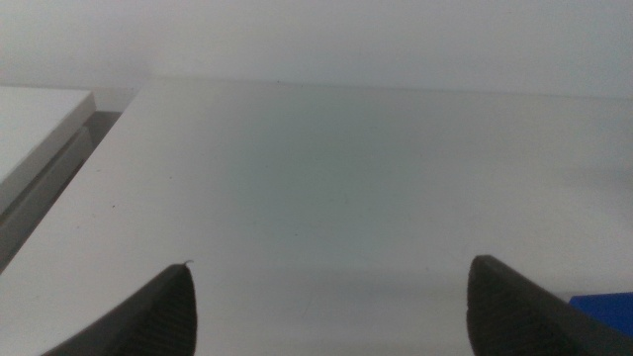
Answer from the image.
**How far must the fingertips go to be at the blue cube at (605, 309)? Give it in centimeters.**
Around 21.9 cm

